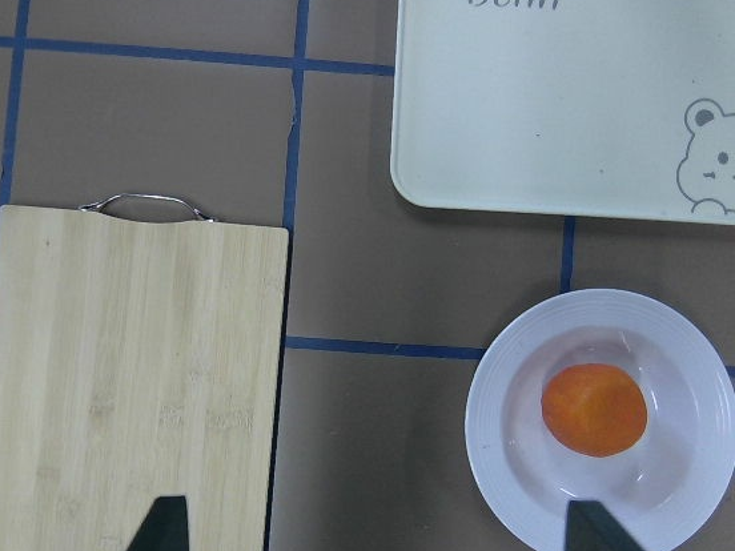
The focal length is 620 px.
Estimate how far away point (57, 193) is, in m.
0.52
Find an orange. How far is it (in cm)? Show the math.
Position in the image: (594, 406)
Opposite edges: (594, 364), (594, 455)
Apparent span = 455 - 364 = 91 px
Actual span ≈ 7.0 cm
Distance from the camera = focal length * actual span / apparent span = 620 * 7.0 / 91 = 47.7 cm
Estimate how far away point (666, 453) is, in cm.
51.4
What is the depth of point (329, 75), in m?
0.53
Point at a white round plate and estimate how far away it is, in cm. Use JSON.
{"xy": [662, 486], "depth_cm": 50.9}
